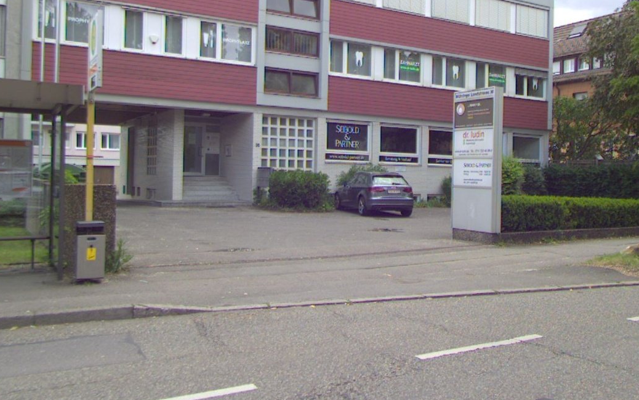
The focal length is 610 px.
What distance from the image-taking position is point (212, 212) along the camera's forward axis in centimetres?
1923

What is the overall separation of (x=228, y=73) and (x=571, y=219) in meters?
13.3

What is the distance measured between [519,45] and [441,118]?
6.11 m

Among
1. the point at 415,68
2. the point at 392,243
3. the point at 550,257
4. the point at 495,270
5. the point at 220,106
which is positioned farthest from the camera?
the point at 415,68

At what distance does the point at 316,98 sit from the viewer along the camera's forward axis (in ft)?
79.0

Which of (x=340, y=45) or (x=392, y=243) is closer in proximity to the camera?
(x=392, y=243)

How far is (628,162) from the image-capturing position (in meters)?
24.5

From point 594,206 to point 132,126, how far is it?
21.2 meters

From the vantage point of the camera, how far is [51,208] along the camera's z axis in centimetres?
932

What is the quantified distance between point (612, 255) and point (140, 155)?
21.5 meters

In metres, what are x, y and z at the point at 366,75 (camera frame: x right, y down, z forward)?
(1.99, -5.06, 25.41)

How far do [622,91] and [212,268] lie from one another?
23097mm

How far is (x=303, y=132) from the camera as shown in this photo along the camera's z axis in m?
24.4

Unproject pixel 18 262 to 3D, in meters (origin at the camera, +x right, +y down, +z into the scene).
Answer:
(-4.74, 0.93, 9.69)

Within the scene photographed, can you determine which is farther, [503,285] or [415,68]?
[415,68]

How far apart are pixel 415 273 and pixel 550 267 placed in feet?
7.77

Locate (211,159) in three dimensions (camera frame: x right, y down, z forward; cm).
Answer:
(-498, -182, 2797)

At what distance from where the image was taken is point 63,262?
8.65 meters

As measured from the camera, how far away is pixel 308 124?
80.7 ft

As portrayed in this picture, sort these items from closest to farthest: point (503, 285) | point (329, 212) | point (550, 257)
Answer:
point (503, 285)
point (550, 257)
point (329, 212)

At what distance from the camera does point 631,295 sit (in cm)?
819

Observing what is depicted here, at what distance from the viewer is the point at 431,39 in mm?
26865

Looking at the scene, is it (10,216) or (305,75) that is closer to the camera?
(10,216)
